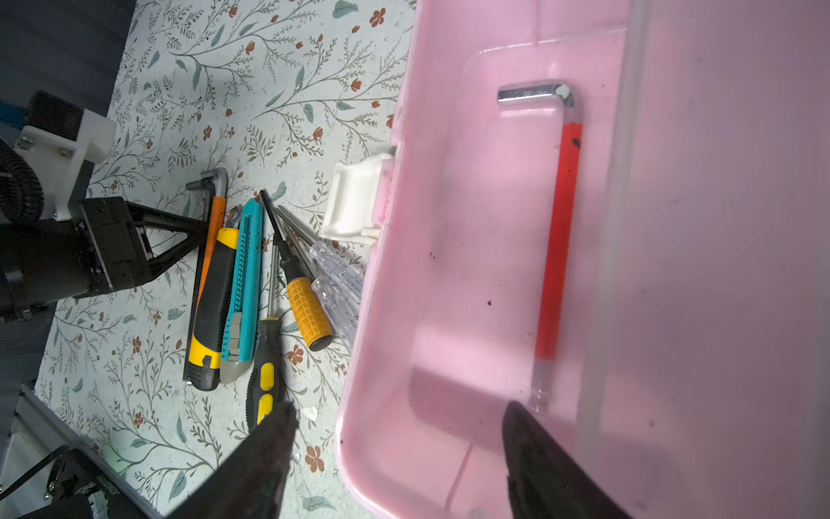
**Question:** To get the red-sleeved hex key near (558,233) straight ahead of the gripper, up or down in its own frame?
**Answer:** up

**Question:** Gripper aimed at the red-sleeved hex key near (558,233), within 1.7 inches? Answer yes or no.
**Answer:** no

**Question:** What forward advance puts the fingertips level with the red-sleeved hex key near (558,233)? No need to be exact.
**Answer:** 9 centimetres

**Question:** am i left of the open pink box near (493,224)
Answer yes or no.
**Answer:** yes

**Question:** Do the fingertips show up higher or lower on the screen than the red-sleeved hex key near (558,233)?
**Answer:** lower

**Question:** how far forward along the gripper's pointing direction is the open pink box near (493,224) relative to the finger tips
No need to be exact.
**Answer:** 11 centimetres

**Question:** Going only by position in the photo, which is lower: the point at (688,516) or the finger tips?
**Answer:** the point at (688,516)

